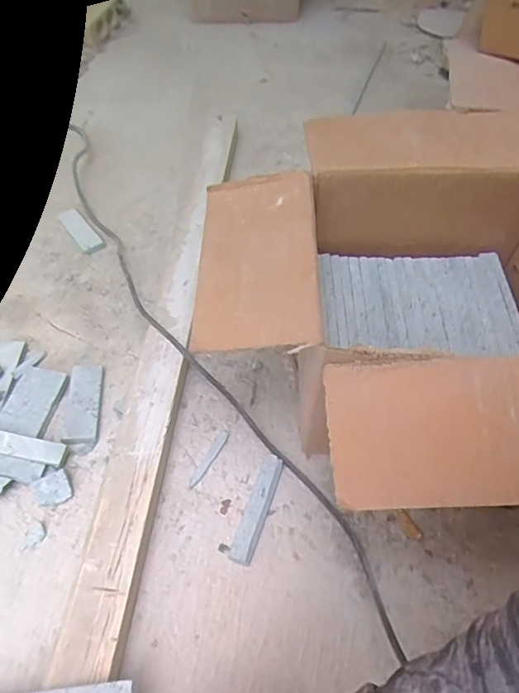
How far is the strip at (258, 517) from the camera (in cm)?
51.9
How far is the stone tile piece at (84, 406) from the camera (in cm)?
58.6
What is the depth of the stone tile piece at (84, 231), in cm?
77.2
